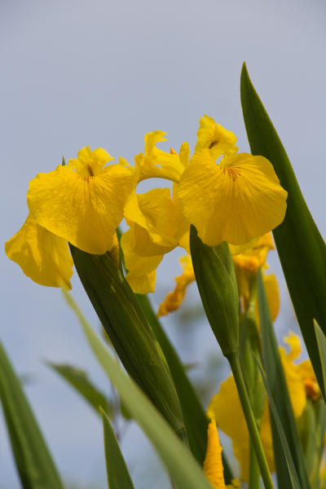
**Find the depth of the green sheath on bud seen at (129, 332). Answer in meters. Leave out the unit.**
0.301

**Distance, the green sheath on bud seen at (129, 332) to pixel (222, 318)? Answer in meters. Leave out the unit.**
0.036

**How far does the camera sit from the yellow iris flower seen at (234, 409)? Answer in meters. Leave out the unit.**
0.407

**is pixel (2, 372) nearer to camera compared to pixel (267, 345)
Return a boolean.**
True

